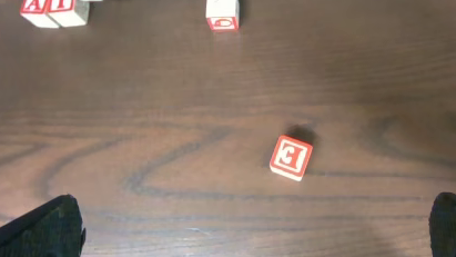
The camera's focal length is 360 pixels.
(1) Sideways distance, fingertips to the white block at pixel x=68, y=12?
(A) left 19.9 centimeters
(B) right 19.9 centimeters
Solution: A
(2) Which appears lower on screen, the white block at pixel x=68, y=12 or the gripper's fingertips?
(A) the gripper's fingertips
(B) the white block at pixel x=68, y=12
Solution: A
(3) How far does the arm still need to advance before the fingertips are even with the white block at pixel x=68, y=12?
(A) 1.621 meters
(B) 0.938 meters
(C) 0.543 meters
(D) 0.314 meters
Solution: D
